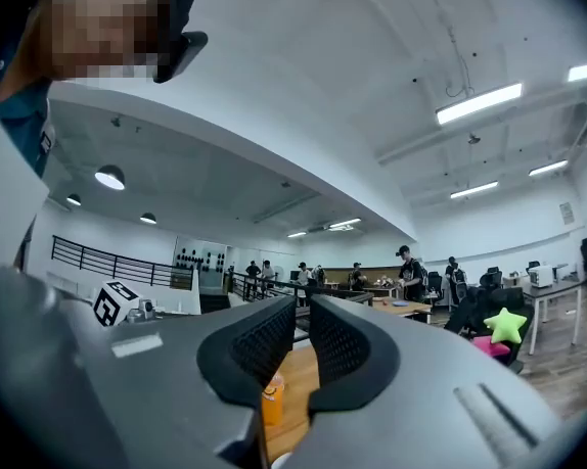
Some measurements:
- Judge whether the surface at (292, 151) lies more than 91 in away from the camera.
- No.
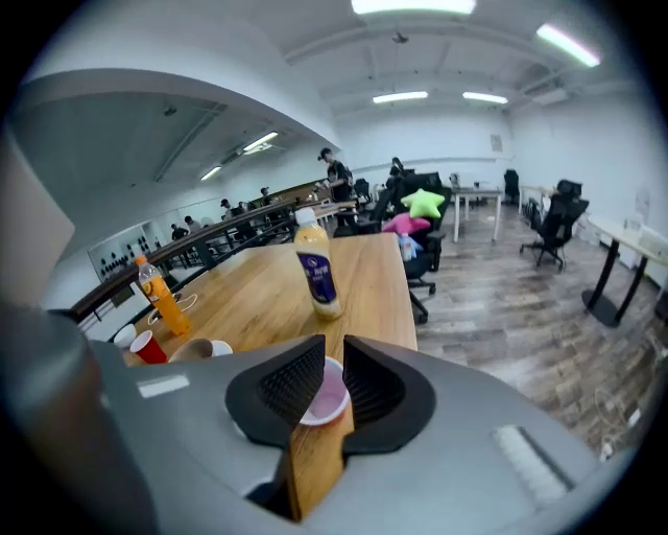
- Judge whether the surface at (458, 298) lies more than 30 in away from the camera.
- Yes.
